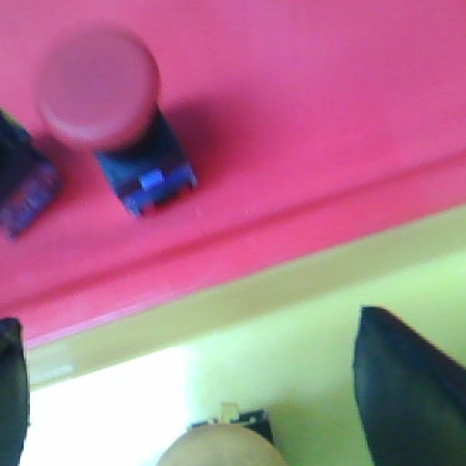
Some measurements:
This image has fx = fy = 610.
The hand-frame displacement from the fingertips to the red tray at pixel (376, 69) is 7.5 centimeters right, 2.9 centimeters up and 16.1 centimeters forward.
